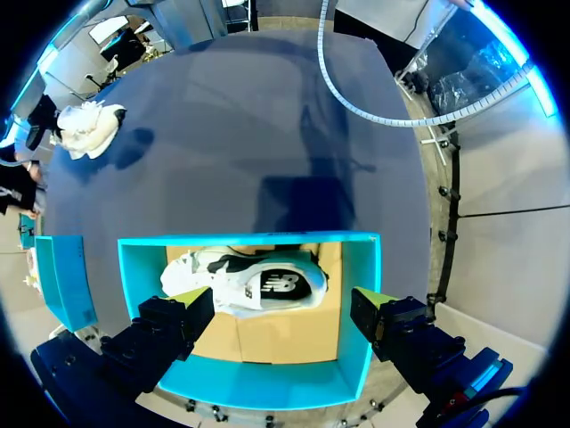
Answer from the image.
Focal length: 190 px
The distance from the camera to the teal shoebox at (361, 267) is 252 millimetres.
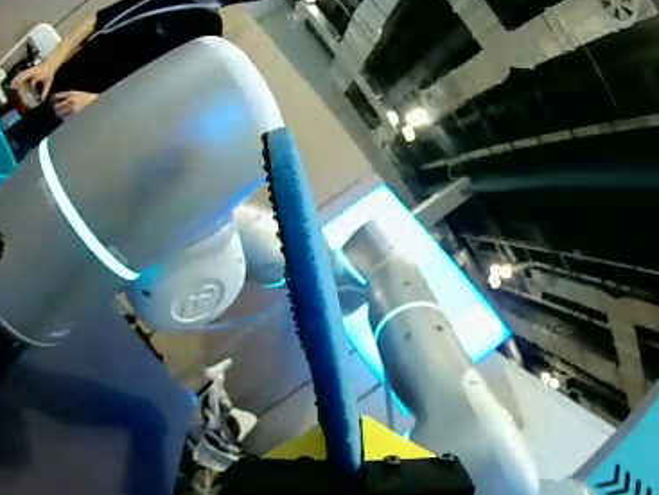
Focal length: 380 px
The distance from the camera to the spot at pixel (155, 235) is 171 millimetres.
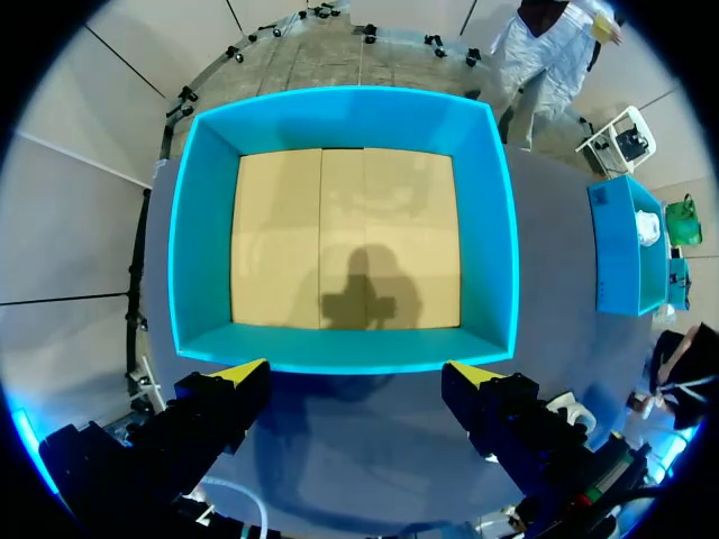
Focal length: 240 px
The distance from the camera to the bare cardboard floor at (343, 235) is 339 millimetres.
